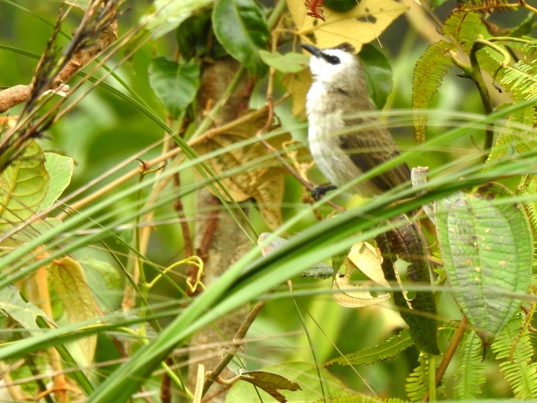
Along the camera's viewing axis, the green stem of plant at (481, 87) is 27.5 inches out.
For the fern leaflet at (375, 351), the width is 0.4 inches.
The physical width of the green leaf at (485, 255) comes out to 1.9 inches.
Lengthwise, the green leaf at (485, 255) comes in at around 3.1 inches.
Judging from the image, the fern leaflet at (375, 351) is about 2.3 inches long.
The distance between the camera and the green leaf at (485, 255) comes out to 22.4 inches.
